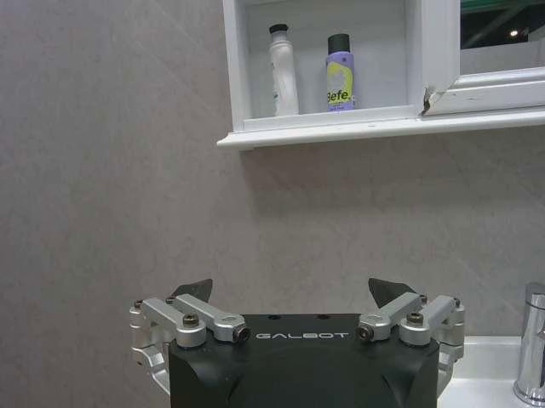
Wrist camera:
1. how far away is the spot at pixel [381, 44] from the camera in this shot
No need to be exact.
It's roughly 56 cm from the lens.
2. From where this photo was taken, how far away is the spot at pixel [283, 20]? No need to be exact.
Approximately 57 cm.
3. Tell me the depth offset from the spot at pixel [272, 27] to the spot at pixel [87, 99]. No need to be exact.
The spot at pixel [87, 99] is farther by 12 cm.
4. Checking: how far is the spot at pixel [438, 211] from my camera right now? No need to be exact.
It's about 59 cm away.
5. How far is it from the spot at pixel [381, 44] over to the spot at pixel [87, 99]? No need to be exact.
56 cm or so.
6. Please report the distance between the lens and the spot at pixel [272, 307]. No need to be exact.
Roughly 66 cm.
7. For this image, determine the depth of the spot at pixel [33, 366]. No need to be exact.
The spot at pixel [33, 366] sits about 75 cm away.
